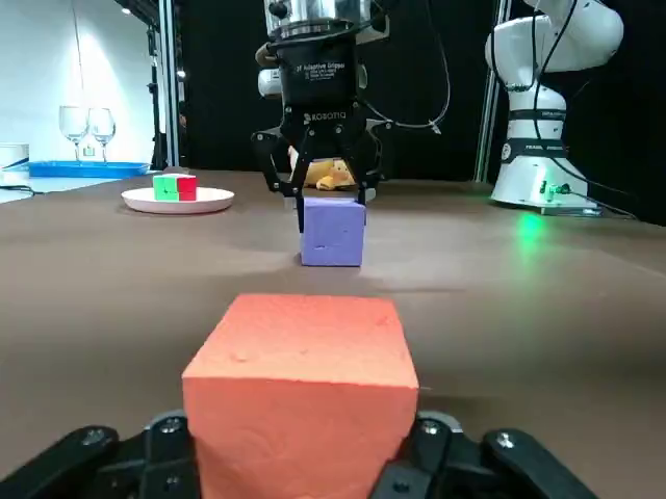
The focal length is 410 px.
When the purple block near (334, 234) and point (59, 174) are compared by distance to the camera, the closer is the purple block near (334, 234).
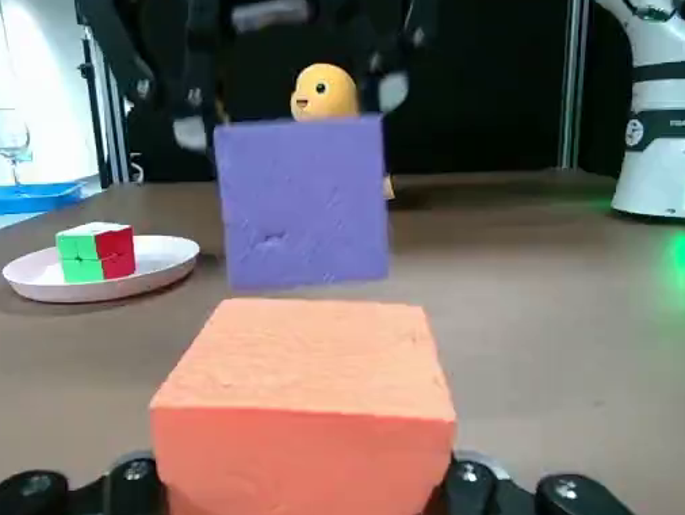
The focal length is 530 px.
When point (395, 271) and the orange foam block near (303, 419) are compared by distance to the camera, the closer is the orange foam block near (303, 419).
